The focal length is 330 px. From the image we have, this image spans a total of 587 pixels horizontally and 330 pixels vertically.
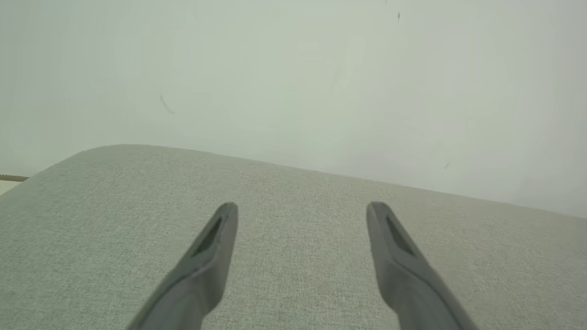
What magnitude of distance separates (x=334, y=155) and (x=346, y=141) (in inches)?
1.36

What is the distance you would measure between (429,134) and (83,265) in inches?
22.71

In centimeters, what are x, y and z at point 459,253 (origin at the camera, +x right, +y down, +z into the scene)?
(16.4, 8.8, 31.5)

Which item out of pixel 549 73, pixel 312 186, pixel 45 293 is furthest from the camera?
pixel 549 73

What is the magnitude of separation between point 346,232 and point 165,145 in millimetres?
450

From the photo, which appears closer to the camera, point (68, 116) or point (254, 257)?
point (254, 257)

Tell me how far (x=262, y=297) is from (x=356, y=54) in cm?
46.6

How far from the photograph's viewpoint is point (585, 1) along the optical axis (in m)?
0.529

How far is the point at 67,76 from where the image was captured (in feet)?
1.951

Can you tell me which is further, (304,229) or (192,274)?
(304,229)

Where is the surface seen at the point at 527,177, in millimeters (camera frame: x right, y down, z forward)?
(473, 25, 642)

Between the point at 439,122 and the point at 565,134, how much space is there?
253 mm

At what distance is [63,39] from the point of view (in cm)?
57.3

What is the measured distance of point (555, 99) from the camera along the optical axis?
1.924 ft

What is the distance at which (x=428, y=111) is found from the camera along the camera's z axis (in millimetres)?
602

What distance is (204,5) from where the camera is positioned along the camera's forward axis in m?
0.552

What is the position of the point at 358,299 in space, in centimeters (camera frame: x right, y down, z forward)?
(4.9, 10.2, 24.1)

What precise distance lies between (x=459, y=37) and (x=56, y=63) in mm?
714

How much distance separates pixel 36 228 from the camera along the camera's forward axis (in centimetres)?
27.2

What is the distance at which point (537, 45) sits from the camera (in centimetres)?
55.7

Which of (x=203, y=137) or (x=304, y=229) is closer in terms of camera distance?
(x=304, y=229)

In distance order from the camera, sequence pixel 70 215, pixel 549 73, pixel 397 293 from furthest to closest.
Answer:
1. pixel 549 73
2. pixel 70 215
3. pixel 397 293

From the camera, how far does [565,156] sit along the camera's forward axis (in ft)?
2.047
